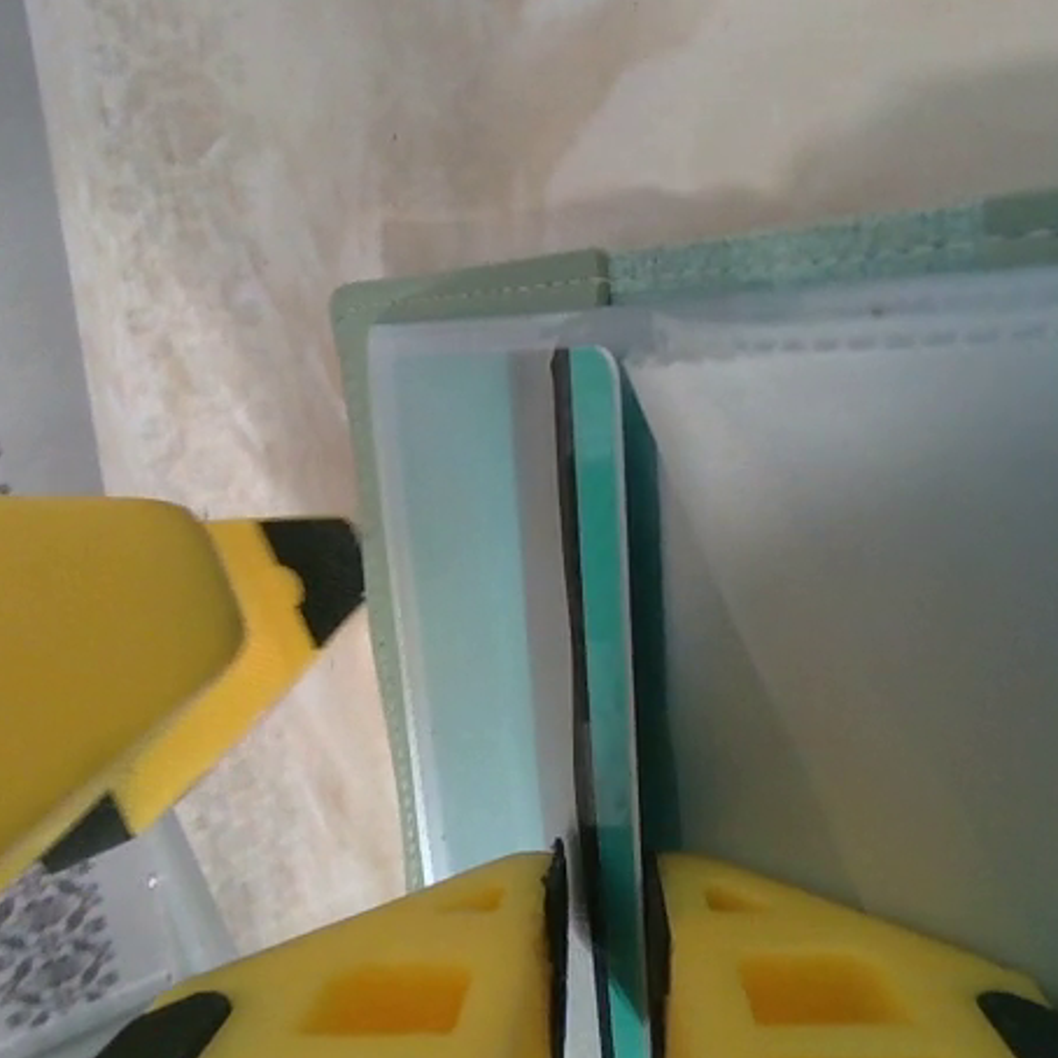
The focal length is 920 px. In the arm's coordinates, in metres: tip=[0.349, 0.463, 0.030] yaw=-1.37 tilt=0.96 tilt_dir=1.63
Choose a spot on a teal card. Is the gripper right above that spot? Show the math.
Teal card: at (602, 683)
Going straight down, the gripper lands at: (615, 895)
Gap right in the picture ≈ -0.007 m
Gap up in the picture ≈ 0.020 m
Picture right, in the arm's axes = (cos(yaw), sin(yaw)) = (cos(-1.37), sin(-1.37)) = (0.199, -0.980)
Picture up, in the arm's axes = (-sin(yaw), cos(yaw)) = (0.980, 0.199)
Move = gap right * picture right + gap up * picture up = -0.007 * (0.199, -0.980) + 0.020 * (0.980, 0.199) = (0.018, 0.011) m
New position = tip + move = (0.349, 0.463) + (0.018, 0.011) = (0.367, 0.474) m
Length of the move = sqrt(0.018^2 + 0.011^2) = 0.021 m
Lined up (within 0.02 m)? 0.021 >= 0.02, so no
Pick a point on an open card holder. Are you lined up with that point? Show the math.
Open card holder: at (905, 252)
Going straight down, the gripper lands at: (615, 895)
Gap right in the picture ≈ 0.017 m
Gap up in the picture ≈ 0.063 m
Picture right, in the arm's axes = (cos(yaw), sin(yaw)) = (cos(-1.37), sin(-1.37)) = (0.199, -0.980)
Picture up, in the arm's axes = (-sin(yaw), cos(yaw)) = (0.980, 0.199)
Move = gap right * picture right + gap up * picture up = 0.017 * (0.199, -0.980) + 0.063 * (0.980, 0.199) = (0.065, -0.004) m
New position = tip + move = (0.349, 0.463) + (0.065, -0.004) = (0.414, 0.459) m
Length of the move = sqrt(0.065^2 + (-0.004)^2) = 0.065 m
Lined up (within 0.02 m)? 0.065 >= 0.02, so no
